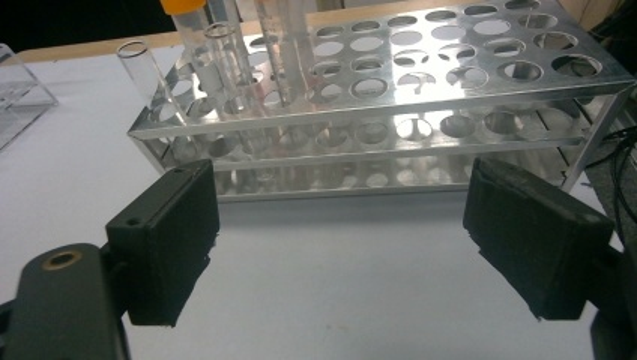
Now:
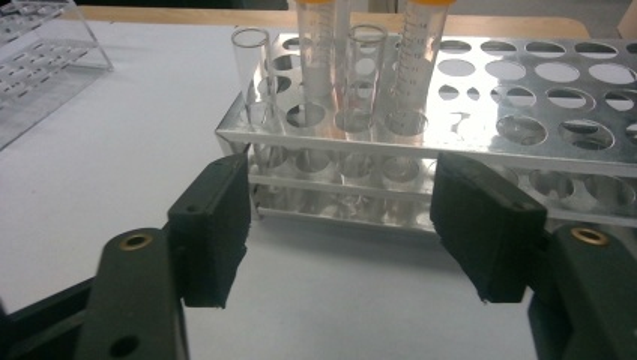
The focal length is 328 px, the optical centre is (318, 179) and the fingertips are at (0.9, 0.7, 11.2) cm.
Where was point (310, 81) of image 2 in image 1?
[204, 78]
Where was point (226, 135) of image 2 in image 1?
[139, 135]
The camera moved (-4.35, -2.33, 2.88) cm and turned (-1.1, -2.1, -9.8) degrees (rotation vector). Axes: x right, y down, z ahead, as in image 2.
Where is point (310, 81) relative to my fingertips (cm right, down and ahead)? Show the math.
Same point in image 1: (204, 78)
Lens distortion: small
With the camera's turn undone = (204, 78) rotated by (1.1, 2.1, 9.8) degrees = (236, 55)
Disparity in x = 236 − 310 = -74 px
Pixels from centre = 236 − 318 = -82 px
Depth = (focal length × move right − pixels from centre × move ahead) ÷ disparity = (328 × (-4.35) − (-82) × 2.88) ÷ (-74) = (-1426.8 − (-236.16)) ÷ (-74) = -1190.64 ÷ (-74) = 16.1 cm
Right of the camera = (x − centre x) × depth ÷ focal length = (310 − 318) × 16.1 ÷ 328 = -0.4 cm
Down from the camera = (y − centre y) × depth ÷ focal length = (81 − 179) × 16.1 ÷ 328 = -4.8 cm
Offset = (right, down, depth) − fingertips = (-0.4, -4.8, 16.1) − (0.9, 0.7, 11.2) = (-1.3, -5.5, 4.9) cm
Is that point where the fingertips would close? no
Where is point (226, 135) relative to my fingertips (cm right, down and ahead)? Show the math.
Same point in image 1: (139, 135)
Lens distortion: small
With the camera's turn undone = (139, 135) rotated by (1.1, 2.1, 9.8) degrees = (164, 101)
Disparity in x = 164 − 226 = -62 px
Pixels from centre = 164 − 318 = -154 px
Depth = (focal length × move right − pixels from centre × move ahead) ÷ disparity = (328 × (-4.35) − (-154) × 2.88) ÷ (-62) = (-1426.8 − (-443.52)) ÷ (-62) = -983.28 ÷ (-62) = 15.9 cm
Right of the camera = (x − centre x) × depth ÷ focal length = (226 − 318) × 15.9 ÷ 328 = -4.5 cm
Down from the camera = (y − centre y) × depth ÷ focal length = (135 − 179) × 15.9 ÷ 328 = -2.1 cm
Offset = (right, down, depth) − fingertips = (-4.5, -2.1, 15.9) − (0.9, 0.7, 11.2) = (-5.4, -2.8, 4.7) cm
Is that point where the fingertips would close? no
